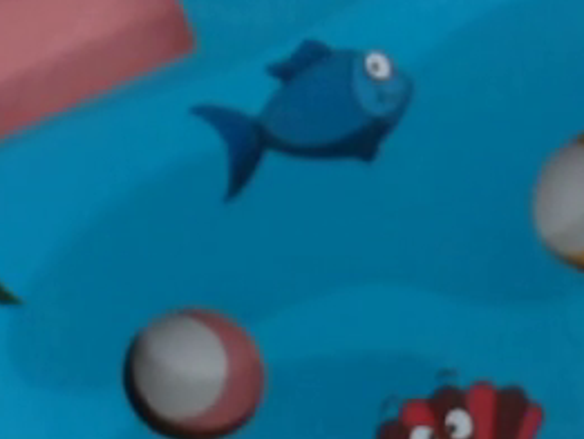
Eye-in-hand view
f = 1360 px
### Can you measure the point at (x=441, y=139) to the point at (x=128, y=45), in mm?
28

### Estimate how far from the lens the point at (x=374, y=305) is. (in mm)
119

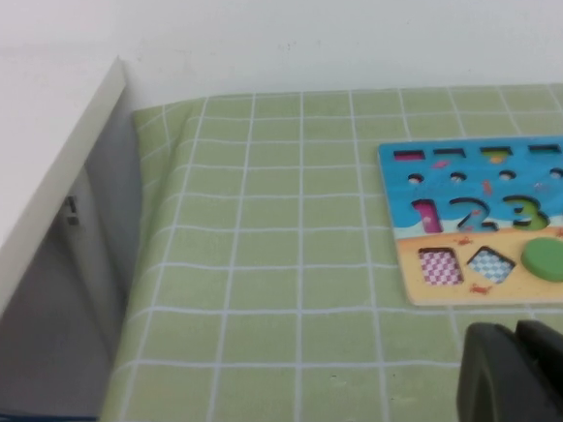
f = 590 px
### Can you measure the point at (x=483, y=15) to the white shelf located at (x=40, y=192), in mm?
423

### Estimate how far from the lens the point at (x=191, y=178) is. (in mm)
494

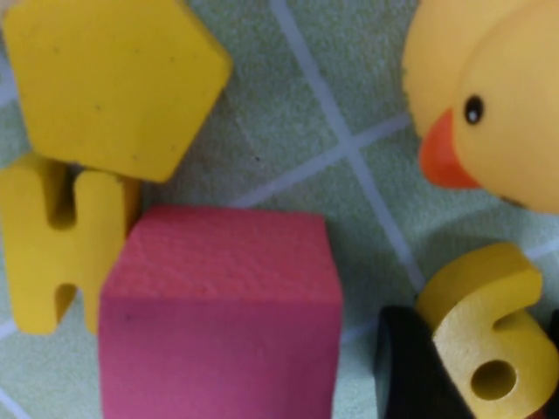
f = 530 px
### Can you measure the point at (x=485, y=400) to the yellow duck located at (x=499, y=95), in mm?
68

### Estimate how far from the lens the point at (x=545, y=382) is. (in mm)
106

